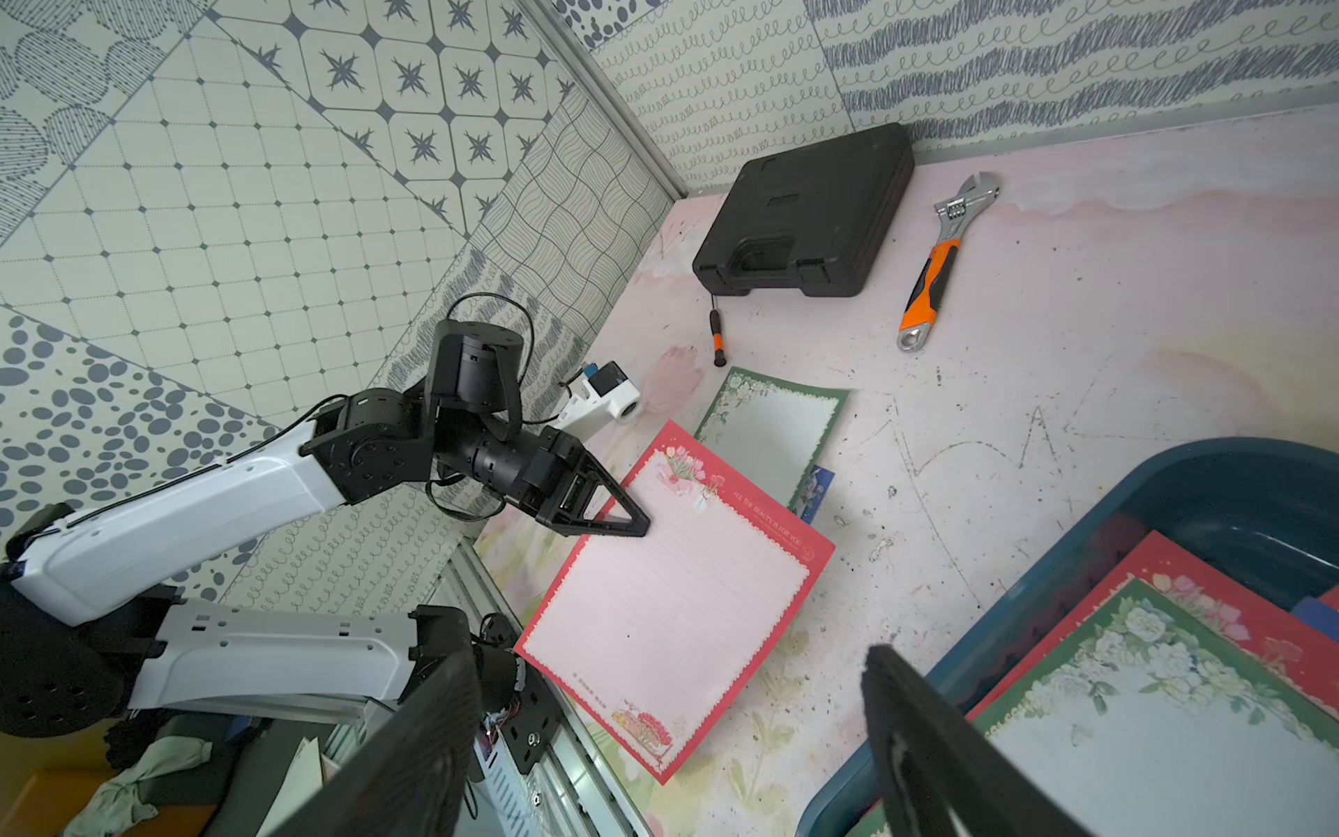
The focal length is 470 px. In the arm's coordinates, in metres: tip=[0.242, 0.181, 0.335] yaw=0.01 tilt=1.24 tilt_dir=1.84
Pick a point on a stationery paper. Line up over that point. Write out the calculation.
Stationery paper: pixel (667, 612)
Spot straight below the gripper: (962, 781)
Error right in the picture ~ -0.164 m
Error up in the picture ~ 0.102 m
Picture right, in the arm's axes = (cos(yaw), sin(yaw)) = (cos(0.01), sin(0.01)) = (1.000, 0.010)
Picture up, in the arm's axes = (-sin(yaw), cos(yaw)) = (-0.010, 1.000)
Move = error right * picture right + error up * picture up = -0.164 * (1.000, 0.010) + 0.102 * (-0.010, 1.000) = (-0.165, 0.100) m
New position = tip + move = (0.242, 0.181) + (-0.165, 0.100) = (0.077, 0.281) m
Length of the move = sqrt((-0.165)**2 + 0.100**2) = 0.193 m
Already lined up (within 0.02 m)? 0.193 >= 0.02, so no
